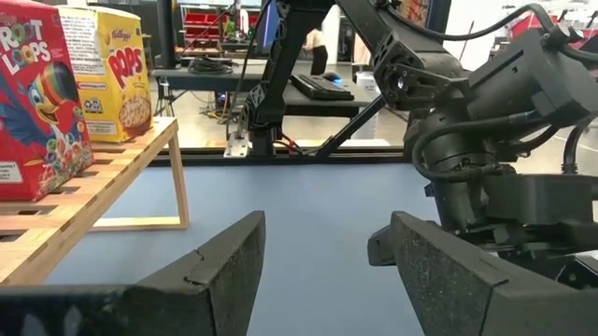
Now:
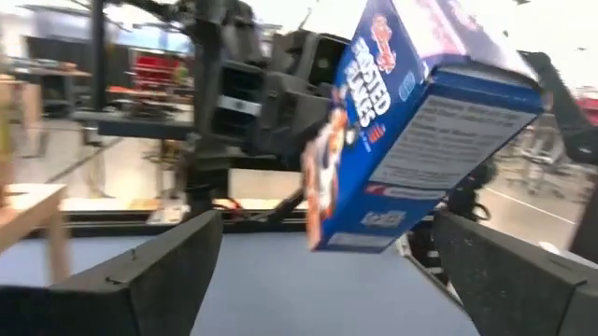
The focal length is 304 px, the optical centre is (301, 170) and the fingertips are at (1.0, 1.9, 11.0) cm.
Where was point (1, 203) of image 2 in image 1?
[149, 126]
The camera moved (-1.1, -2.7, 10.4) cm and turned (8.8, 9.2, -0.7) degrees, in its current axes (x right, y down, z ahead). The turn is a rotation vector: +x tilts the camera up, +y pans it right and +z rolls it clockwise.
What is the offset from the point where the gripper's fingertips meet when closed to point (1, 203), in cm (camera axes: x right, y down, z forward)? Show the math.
Same point in image 1: (149, 126)
Lens distortion: small
Without the rotation = (149, 126) rotated by (-8.8, -9.2, 0.7) degrees = (85, 169)
Shift in x = 85 − 1 = 84 px
Pixels from centre = 85 − 301 = -216 px
Depth = (focal length × move right − pixels from centre × move ahead) ÷ shift = (304 × (-1.1) − (-216) × 10.4) ÷ 84 = (-334.4 − (-2246.4)) ÷ 84 = 1912 ÷ 84 = 22.8 cm
Right of the camera ≈ -22.9 cm
Down from the camera ≈ 2.5 cm
Offset = (right, down, depth) − fingertips = (-22.9, 2.5, 22.8) − (1.0, 1.9, 11.0) = (-23.9, 0.6, 11.8) cm
Is that point where the fingertips would close? no
